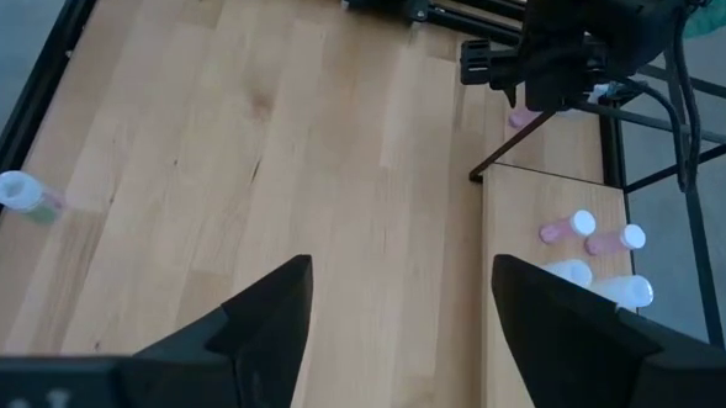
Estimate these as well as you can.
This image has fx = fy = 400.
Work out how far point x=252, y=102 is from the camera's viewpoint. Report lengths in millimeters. Approximately 495 millimeters.
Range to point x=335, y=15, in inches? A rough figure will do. Approximately 22 inches.
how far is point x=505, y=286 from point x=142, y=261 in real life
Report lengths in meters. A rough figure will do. Approximately 0.42 meters.
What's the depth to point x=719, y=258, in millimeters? Approximately 1768 millimeters.
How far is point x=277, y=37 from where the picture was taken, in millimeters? Approximately 531 millimeters.
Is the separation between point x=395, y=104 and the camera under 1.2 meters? Yes.
